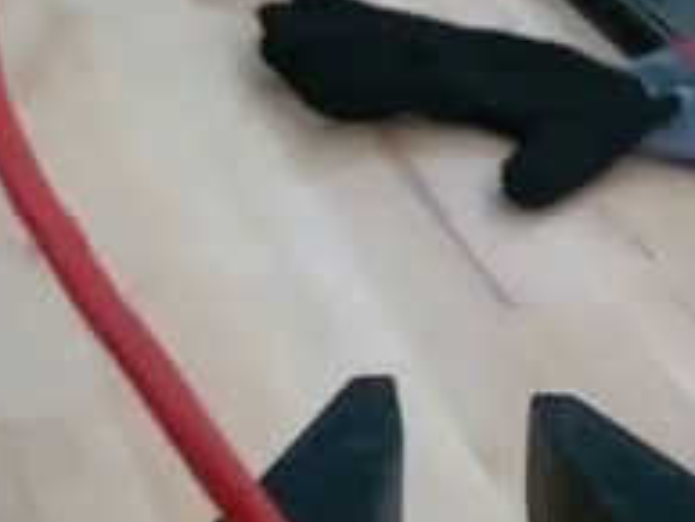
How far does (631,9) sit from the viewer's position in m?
0.56

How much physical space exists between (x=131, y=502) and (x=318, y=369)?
7.1cm

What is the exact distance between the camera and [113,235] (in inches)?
12.48

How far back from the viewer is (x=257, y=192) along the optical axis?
14.07 inches

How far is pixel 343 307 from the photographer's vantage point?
327 mm

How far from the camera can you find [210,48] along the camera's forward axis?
0.42 m

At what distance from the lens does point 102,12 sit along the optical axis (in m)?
0.41

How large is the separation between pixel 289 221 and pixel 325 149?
1.93 inches

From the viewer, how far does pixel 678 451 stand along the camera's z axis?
12.88 inches

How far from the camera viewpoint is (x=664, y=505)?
0.262 ft

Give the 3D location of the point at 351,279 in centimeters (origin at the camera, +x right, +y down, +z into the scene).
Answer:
(0.1, 0.5, 33.9)

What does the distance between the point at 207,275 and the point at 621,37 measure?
317 mm

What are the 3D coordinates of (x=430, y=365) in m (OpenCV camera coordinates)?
(0.023, 0.028, 0.319)

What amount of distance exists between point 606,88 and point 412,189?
0.13m

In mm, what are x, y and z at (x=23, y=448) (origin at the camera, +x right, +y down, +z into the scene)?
(-69, 40, 250)

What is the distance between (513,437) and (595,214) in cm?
14.0

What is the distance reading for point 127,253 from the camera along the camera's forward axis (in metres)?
0.31
